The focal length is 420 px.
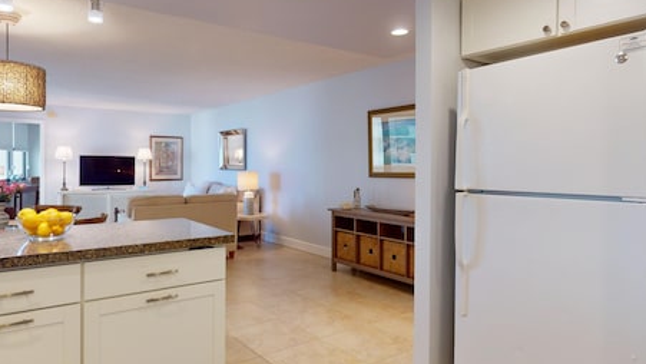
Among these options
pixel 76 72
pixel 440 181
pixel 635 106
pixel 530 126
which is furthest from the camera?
pixel 76 72

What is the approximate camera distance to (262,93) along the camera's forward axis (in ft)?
21.1

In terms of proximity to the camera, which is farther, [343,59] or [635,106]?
[343,59]

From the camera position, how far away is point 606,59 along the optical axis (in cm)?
158

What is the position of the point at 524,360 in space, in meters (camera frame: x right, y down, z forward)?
(0.81, 0.72, 1.83)

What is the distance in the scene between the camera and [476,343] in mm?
1985

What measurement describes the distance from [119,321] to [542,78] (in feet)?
6.42

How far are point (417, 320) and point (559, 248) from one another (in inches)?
30.9

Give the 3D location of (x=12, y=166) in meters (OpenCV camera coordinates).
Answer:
(-5.97, -0.29, 7.61)

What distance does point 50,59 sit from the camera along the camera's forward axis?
13.6ft

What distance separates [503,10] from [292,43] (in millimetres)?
2137

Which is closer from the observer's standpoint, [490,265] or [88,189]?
[490,265]

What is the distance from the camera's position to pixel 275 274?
184 inches

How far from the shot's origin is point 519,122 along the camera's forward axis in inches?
71.5

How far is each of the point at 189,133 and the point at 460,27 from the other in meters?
7.47

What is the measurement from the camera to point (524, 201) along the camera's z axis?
181 cm

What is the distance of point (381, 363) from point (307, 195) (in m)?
3.35

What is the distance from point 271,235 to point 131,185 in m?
3.37

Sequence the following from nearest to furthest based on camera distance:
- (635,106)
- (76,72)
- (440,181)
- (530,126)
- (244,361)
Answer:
(635,106), (530,126), (440,181), (244,361), (76,72)

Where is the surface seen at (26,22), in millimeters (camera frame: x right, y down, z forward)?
(-2290, -1231, 3034)

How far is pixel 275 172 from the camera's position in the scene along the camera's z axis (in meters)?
6.45

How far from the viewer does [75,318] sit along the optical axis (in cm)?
157

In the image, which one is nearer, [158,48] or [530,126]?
[530,126]
